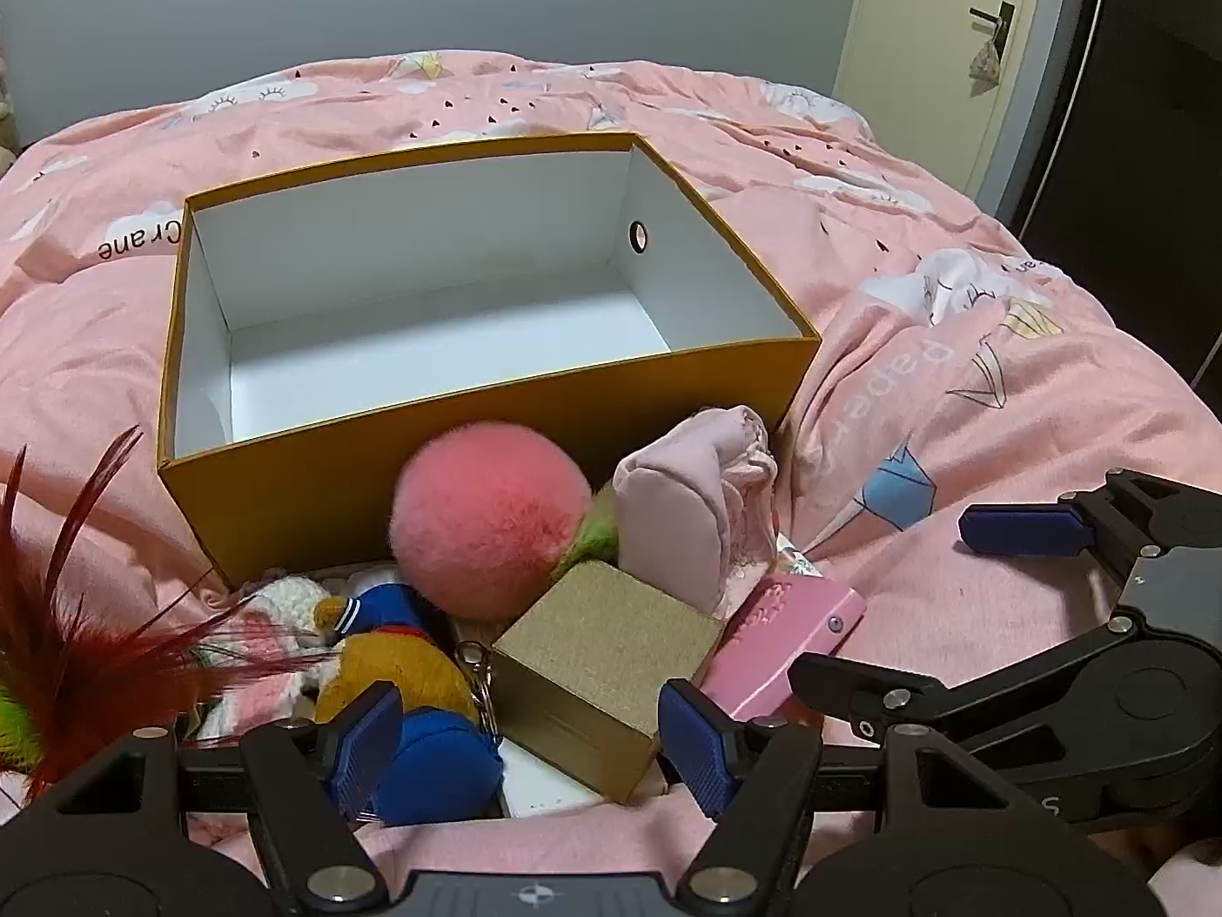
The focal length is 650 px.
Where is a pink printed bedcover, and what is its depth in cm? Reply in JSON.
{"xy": [968, 373], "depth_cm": 26.3}
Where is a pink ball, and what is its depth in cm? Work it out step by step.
Location: (489, 506)
Edge pixels: (435, 604), (527, 429)
Apparent size = √((527 - 435)² + (604 - 429)²) = 198 px
Physical size ≈ 7.5 cm
Depth = focal length × physical size / apparent size = 650 × 7.5 / 198 = 24.6 cm
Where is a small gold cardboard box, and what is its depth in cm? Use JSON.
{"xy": [581, 667], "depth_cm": 19.7}
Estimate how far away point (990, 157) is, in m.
1.487
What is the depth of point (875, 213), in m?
0.622
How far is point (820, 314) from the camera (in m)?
0.382
